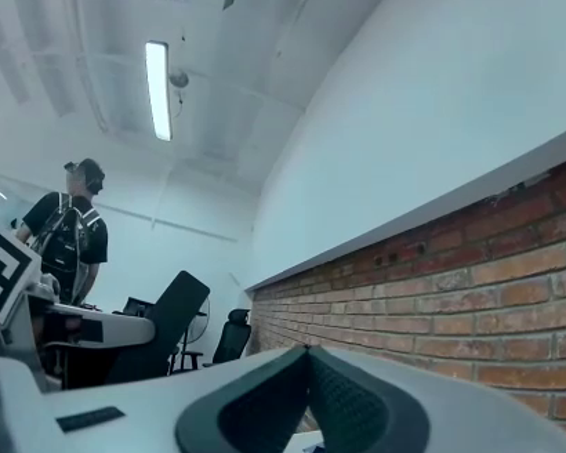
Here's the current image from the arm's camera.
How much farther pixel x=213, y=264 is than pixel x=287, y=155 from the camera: 64 cm.
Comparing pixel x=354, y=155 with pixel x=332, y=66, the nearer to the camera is pixel x=354, y=155.
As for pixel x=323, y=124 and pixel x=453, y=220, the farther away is pixel x=323, y=124.
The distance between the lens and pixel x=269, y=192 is 259 cm.
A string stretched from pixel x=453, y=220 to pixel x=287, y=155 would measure 192 cm.
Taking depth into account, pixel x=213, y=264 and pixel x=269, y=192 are 126 cm apart.
